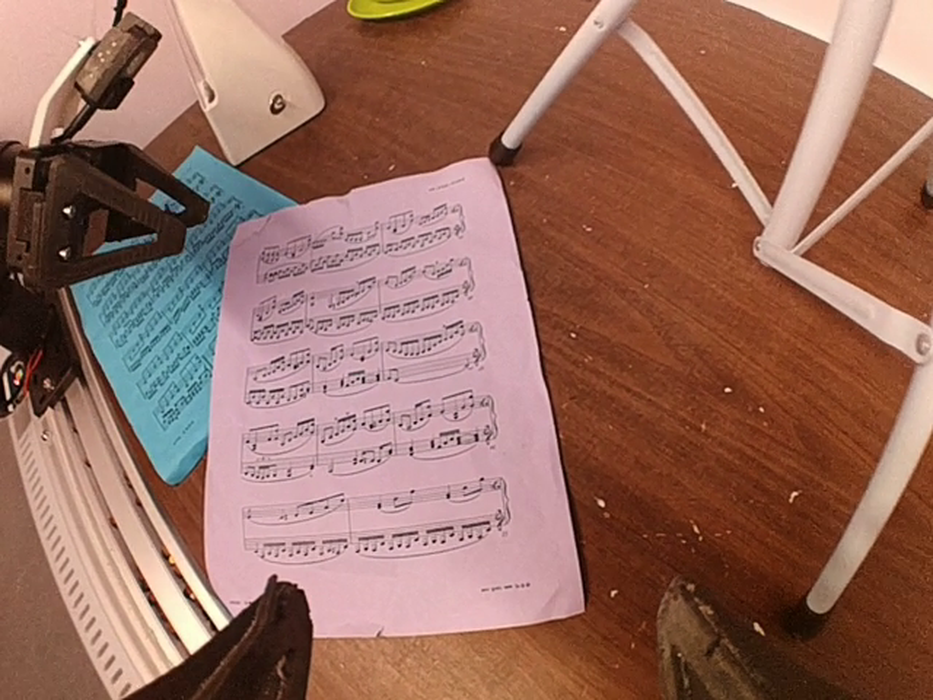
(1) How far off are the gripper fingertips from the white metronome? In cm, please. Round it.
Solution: 44 centimetres
